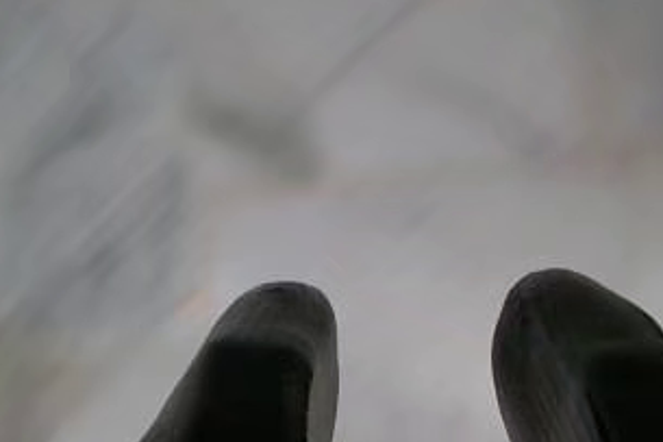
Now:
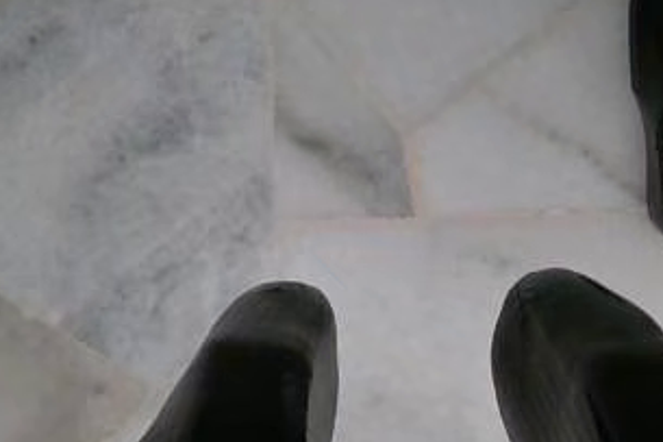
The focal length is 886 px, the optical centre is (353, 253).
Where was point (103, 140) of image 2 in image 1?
[32, 135]
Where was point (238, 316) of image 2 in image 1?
on the gripper
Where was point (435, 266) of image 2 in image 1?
[347, 230]
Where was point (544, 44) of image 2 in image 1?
[426, 6]
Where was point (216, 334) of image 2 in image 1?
on the gripper
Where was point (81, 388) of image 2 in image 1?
[33, 375]
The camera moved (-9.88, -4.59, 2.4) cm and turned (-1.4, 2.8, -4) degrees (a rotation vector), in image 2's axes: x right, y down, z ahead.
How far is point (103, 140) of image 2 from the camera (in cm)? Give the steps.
Match in image 1: (32, 135)
Lens distortion: small
Without the rotation = (32, 135) rotated by (1.4, -2.8, 4) degrees = (-9, 86)
Disparity in x = -9 − 103 = -112 px
Pixels from centre = -9 − 353 = -362 px
Depth = (focal length × move right − pixels from centre × move ahead) / disparity = (886 × (-9.88) − (-362) × 2.4) / (-112) = (-8753.68 − (-868.8)) / (-112) = -7884.88 / (-112) = 70.4 cm
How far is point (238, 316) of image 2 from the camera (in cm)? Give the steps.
Match in image 1: it moves with the camera, so can't triangulate
Depth ≈ 8.5 cm
